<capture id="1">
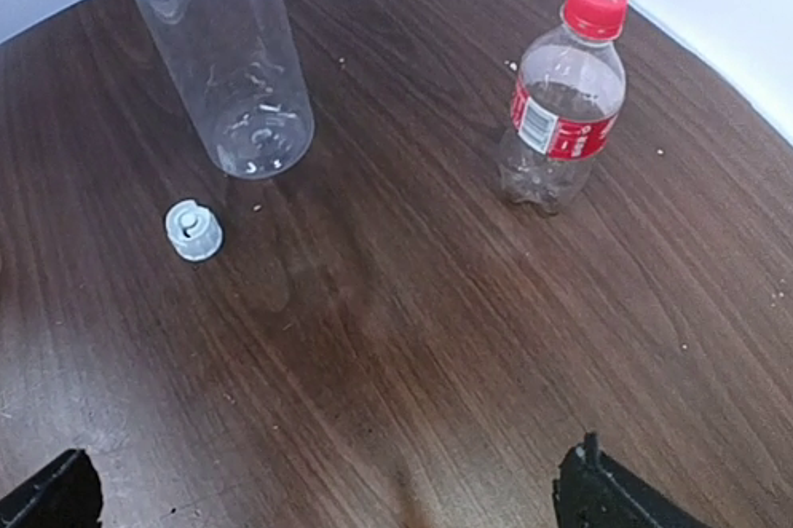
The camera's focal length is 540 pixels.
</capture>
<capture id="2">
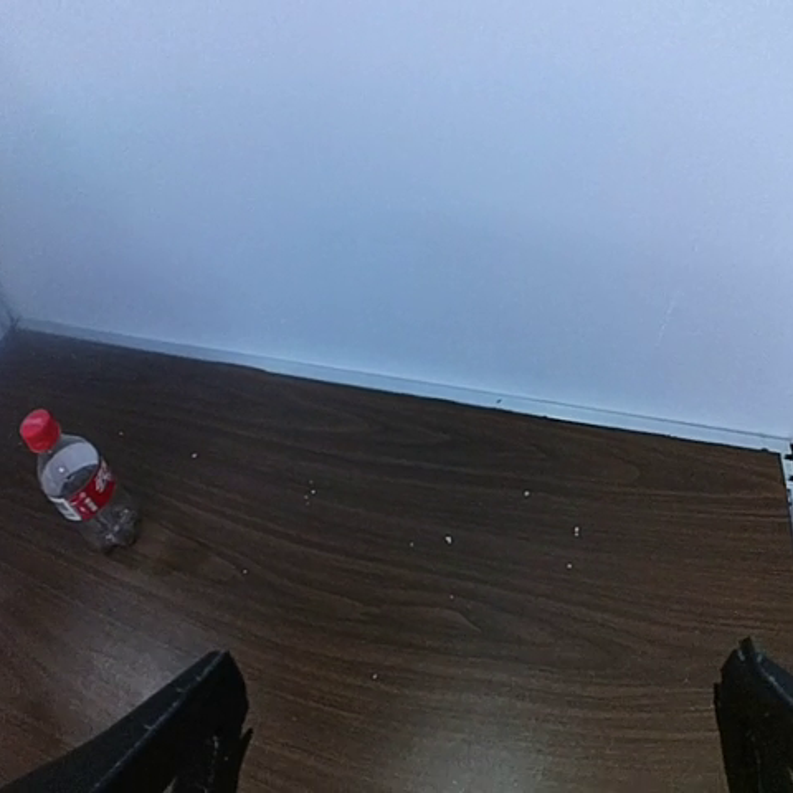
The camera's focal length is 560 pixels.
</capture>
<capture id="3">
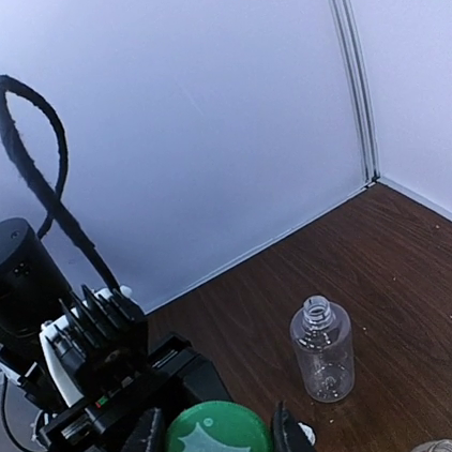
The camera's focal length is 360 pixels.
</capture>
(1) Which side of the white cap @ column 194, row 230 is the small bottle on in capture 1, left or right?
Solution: right
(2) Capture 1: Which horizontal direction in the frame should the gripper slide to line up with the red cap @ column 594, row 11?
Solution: right
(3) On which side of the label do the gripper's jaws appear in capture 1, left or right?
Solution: left
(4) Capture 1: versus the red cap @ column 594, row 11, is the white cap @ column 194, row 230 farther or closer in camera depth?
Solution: farther
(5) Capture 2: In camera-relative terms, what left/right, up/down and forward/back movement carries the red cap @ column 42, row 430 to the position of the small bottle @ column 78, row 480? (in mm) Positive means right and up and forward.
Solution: (10, -42, 33)
